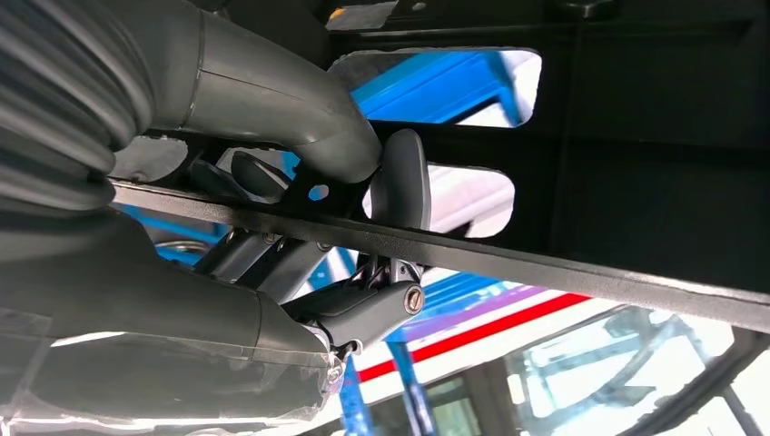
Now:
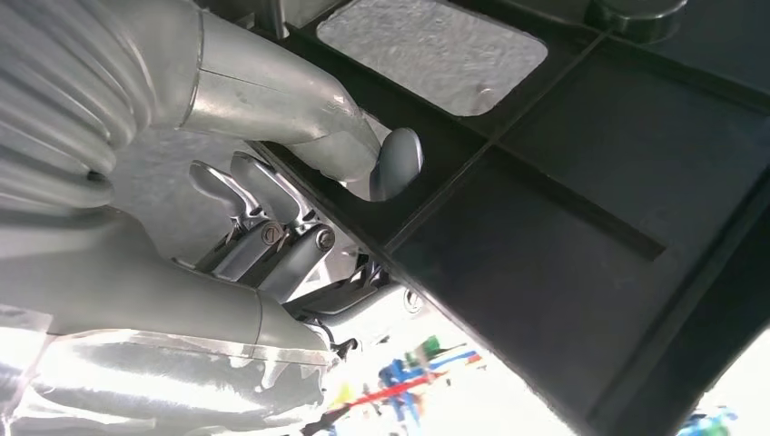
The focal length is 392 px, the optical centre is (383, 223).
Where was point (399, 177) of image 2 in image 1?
moved
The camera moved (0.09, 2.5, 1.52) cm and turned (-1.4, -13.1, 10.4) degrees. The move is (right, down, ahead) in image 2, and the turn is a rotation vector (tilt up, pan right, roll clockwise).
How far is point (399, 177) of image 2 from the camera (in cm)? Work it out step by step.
Match in image 1: it moved, so can't triangulate
Estimated depth ≈ 11.7 cm
